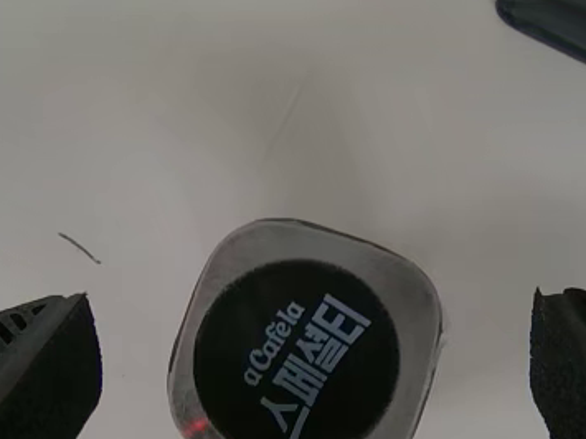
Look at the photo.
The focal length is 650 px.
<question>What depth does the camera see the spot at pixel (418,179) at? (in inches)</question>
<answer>11.5in</answer>
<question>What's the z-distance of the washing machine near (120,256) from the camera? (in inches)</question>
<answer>not in view</answer>
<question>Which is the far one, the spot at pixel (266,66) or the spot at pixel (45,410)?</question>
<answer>the spot at pixel (266,66)</answer>
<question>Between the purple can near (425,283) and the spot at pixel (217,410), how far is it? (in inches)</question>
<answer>not visible</answer>
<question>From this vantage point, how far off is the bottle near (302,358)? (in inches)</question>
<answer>4.6in</answer>
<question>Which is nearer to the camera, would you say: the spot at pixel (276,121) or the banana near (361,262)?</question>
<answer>banana not found</answer>
